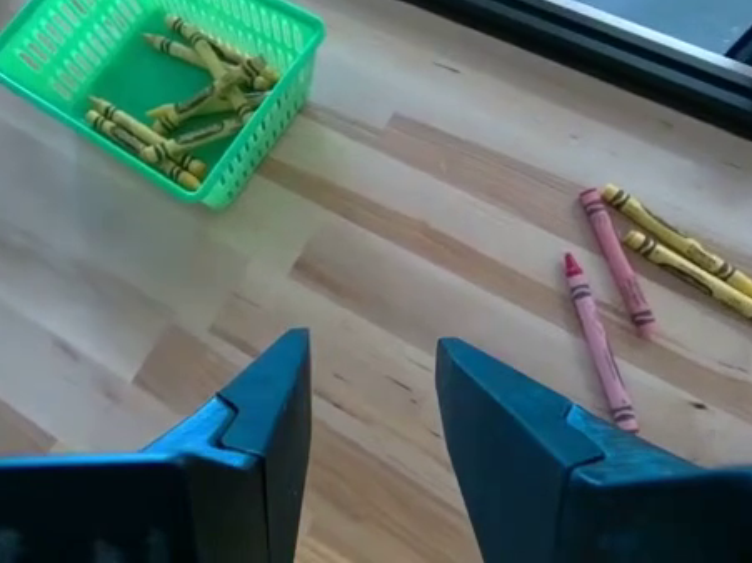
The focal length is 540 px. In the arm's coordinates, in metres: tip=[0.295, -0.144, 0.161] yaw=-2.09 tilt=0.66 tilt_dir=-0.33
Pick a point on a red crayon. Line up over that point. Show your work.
Red crayon: at (636, 303)
Going straight down, the gripper lands at: (405, 397)
Offset right in the image ≈ 0.115 m
Offset up in the image ≈ 0.044 m
Image right, in the arm's axes = (cos(yaw), sin(yaw)) = (cos(-2.09), sin(-2.09)) = (-0.496, -0.868)
Image up, in the arm's axes = (-sin(yaw), cos(yaw)) = (0.868, -0.496)
Move = offset right · image right + offset up · image up = 0.115 · (-0.496, -0.868) + 0.044 · (0.868, -0.496) = (-0.019, -0.122) m
Target = tip + move = (0.295, -0.144) + (-0.019, -0.122) = (0.276, -0.266) m
Distance to move = √((-0.019)² + (-0.122)²) = 0.123 m
Already lined up (within 0.02 m)? 0.123 ≥ 0.02, so no
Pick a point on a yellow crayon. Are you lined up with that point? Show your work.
Yellow crayon: at (647, 247)
Going straight down, the gripper lands at: (405, 397)
Offset right in the image ≈ 0.124 m
Offset up in the image ≈ 0.073 m
Image right, in the arm's axes = (cos(yaw), sin(yaw)) = (cos(-2.09), sin(-2.09)) = (-0.496, -0.868)
Image up, in the arm's axes = (-sin(yaw), cos(yaw)) = (0.868, -0.496)
Move = offset right · image right + offset up · image up = 0.124 · (-0.496, -0.868) + 0.073 · (0.868, -0.496) = (0.002, -0.144) m
Target = tip + move = (0.295, -0.144) + (0.002, -0.144) = (0.297, -0.288) m
Distance to move = √(0.002² + (-0.144)²) = 0.144 m
Lined up (within 0.02 m)? 0.144 ≥ 0.02, so no
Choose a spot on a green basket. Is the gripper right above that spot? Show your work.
Green basket: at (69, 54)
Going straight down, the gripper lands at: (405, 397)
Offset right in the image ≈ -0.189 m
Offset up in the image ≈ 0.192 m
Image right, in the arm's axes = (cos(yaw), sin(yaw)) = (cos(-2.09), sin(-2.09)) = (-0.496, -0.868)
Image up, in the arm's axes = (-sin(yaw), cos(yaw)) = (0.868, -0.496)
Move = offset right · image right + offset up · image up = -0.189 · (-0.496, -0.868) + 0.192 · (0.868, -0.496) = (0.260, 0.069) m
Target = tip + move = (0.295, -0.144) + (0.260, 0.069) = (0.555, -0.075) m
Distance to move = √(0.260² + 0.069²) = 0.269 m
Lined up (within 0.02 m)? 0.269 ≥ 0.02, so no
